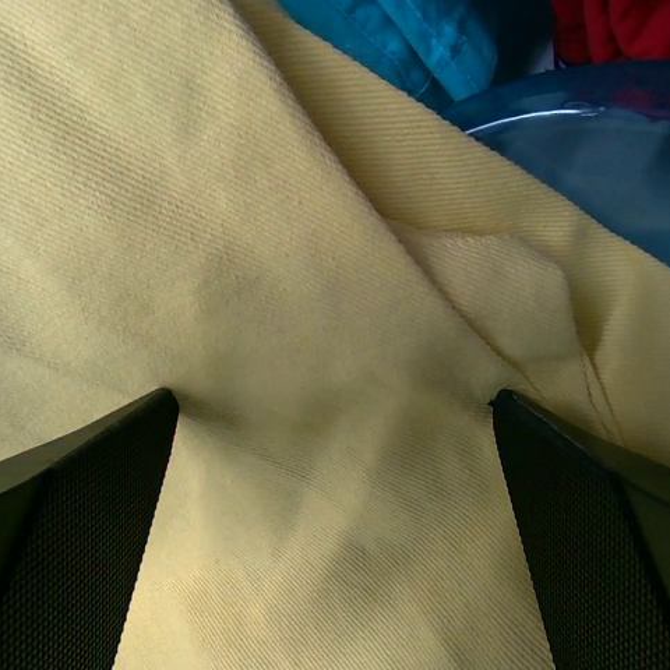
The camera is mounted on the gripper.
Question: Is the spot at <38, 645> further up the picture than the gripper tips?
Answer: No.

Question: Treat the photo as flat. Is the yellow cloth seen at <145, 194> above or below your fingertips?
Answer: In the photo, the yellow cloth seen at <145, 194> is above the fingertips.

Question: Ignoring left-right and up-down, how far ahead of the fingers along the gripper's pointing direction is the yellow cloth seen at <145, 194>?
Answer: 1.8 cm in the pointing direction.

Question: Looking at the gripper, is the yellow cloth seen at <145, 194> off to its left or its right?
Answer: Hmm, left.

